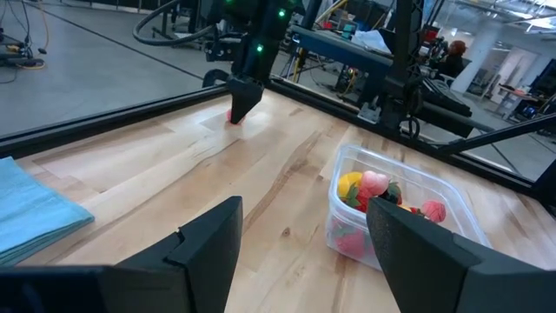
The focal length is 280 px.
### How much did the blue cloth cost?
The photo doesn't show what the cloth cost.

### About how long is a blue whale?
An adult blue whale is typically around 25 metres long, and some reach about 30 metres.

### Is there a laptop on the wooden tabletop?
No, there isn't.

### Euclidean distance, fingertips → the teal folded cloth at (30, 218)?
roughly 261 millimeters

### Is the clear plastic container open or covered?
Open

